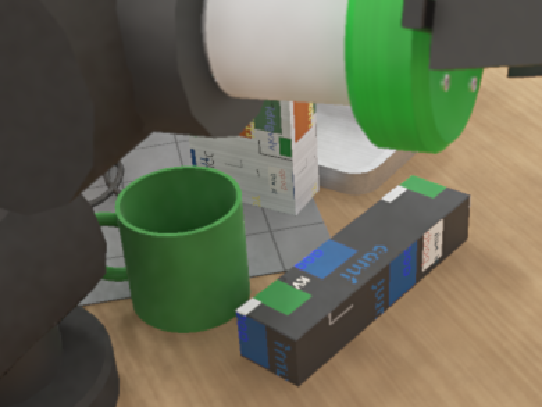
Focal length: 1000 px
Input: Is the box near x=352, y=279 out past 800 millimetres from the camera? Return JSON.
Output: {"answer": false}
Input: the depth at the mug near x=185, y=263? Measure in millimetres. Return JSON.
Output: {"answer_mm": 630}
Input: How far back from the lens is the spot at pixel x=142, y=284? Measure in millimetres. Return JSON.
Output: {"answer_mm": 650}
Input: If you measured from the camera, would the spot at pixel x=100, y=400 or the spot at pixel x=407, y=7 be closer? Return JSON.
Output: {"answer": "spot at pixel x=407, y=7"}
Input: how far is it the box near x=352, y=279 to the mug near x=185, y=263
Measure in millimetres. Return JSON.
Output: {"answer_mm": 106}
